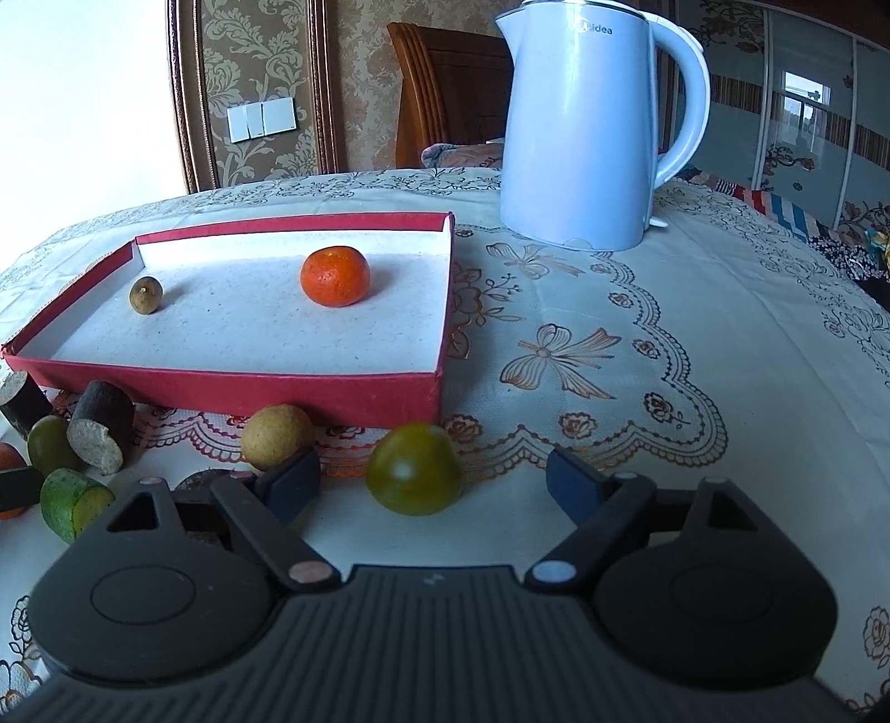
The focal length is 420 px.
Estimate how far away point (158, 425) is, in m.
0.182
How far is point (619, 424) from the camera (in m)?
0.176
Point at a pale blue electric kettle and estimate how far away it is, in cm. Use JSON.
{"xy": [596, 128], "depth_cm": 29.1}
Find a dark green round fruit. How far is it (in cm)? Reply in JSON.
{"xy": [415, 469], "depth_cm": 13.3}
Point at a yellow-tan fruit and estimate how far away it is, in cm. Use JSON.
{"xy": [277, 435], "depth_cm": 15.2}
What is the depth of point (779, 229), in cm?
45.2
